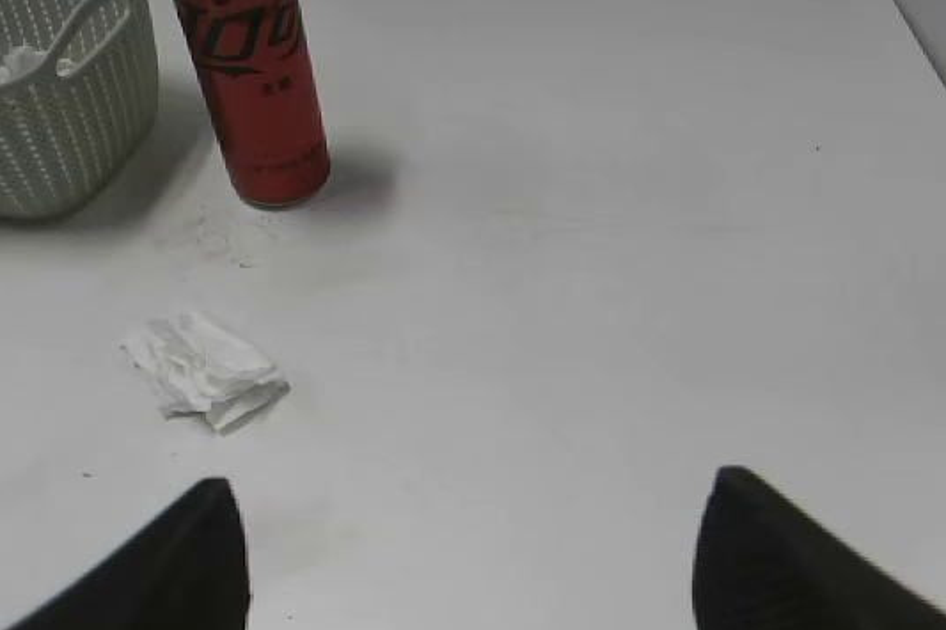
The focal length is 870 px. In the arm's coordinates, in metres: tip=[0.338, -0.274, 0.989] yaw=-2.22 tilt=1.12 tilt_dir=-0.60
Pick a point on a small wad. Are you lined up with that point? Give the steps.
Small wad: pixel (201, 370)
Where the gripper would land if lowered vertically: below the picture
Offset right in the picture: about -0.132 m
Offset up in the picture: about 0.184 m
Picture right, in the arm's axes = (cos(yaw), sin(yaw)) = (cos(-2.22), sin(-2.22)) = (-0.605, -0.797)
Picture up, in the arm's axes = (-sin(yaw), cos(yaw)) = (0.797, -0.605)
Move = offset right * picture right + offset up * picture up = -0.132 * (-0.605, -0.797) + 0.184 * (0.797, -0.605) = (0.227, -0.006) m
New position = tip + move = (0.338, -0.274) + (0.227, -0.006) = (0.565, -0.280) m
Length of the move = sqrt(0.227^2 + (-0.006)^2) = 0.227 m
Lined up (within 0.02 m)? 0.227 >= 0.02, so no
